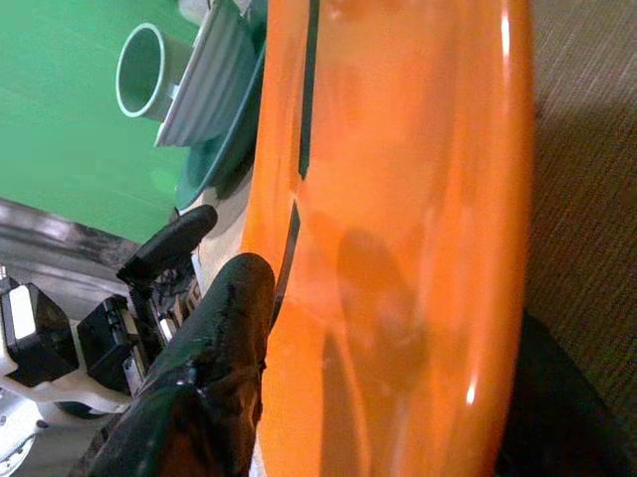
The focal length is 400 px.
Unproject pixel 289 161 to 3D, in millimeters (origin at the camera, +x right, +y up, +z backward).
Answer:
(-14, 35, -192)

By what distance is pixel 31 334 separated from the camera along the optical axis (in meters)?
0.18

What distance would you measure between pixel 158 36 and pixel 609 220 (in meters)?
0.34

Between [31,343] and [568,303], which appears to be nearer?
[568,303]

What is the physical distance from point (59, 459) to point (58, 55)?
17.45 inches

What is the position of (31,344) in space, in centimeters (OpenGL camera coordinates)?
(-13.0, -5.0, -18.2)

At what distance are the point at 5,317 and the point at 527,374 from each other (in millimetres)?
220

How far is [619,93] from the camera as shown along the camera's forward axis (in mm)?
95

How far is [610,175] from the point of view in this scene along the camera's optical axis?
0.09 metres

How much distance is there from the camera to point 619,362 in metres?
0.08

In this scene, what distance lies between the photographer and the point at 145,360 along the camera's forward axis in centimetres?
23.6

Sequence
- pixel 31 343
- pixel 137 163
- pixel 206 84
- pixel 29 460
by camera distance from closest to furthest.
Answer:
pixel 31 343 < pixel 29 460 < pixel 206 84 < pixel 137 163

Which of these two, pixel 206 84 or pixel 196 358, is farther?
pixel 206 84

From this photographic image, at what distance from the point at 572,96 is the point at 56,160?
573 mm

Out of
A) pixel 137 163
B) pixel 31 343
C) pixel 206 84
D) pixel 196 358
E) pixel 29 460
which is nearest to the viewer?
pixel 196 358

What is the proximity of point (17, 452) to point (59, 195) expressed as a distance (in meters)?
0.38

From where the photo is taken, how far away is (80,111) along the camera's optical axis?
50.1cm

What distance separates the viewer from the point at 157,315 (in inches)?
10.43

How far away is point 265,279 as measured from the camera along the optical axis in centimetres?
9.2

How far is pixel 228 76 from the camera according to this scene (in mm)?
312

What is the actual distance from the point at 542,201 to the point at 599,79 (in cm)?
3.2

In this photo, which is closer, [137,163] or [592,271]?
[592,271]

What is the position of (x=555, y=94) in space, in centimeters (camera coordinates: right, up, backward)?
(6.4, 3.8, -10.8)
